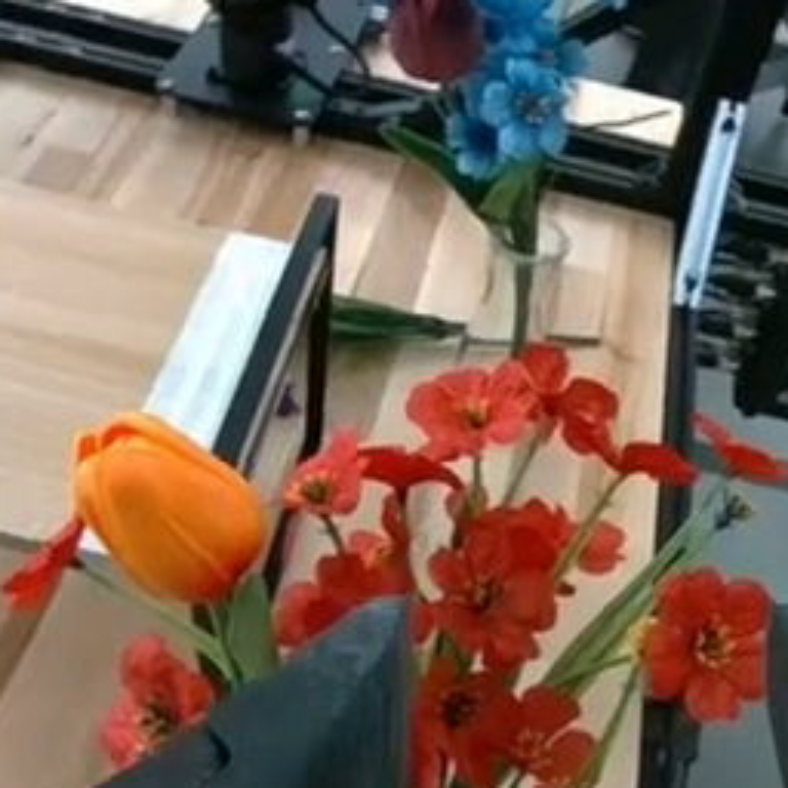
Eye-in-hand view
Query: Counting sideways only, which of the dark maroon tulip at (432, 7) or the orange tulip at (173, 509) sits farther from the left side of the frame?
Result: the dark maroon tulip
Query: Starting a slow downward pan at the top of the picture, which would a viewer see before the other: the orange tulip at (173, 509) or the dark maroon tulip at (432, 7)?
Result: the dark maroon tulip
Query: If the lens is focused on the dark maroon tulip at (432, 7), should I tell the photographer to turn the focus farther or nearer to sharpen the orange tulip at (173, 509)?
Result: nearer
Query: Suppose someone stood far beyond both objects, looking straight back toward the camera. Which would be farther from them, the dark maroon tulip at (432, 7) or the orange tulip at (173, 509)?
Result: the orange tulip
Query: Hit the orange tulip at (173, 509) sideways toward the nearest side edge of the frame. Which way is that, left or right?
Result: left
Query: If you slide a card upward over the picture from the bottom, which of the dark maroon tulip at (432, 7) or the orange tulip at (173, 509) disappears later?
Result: the dark maroon tulip
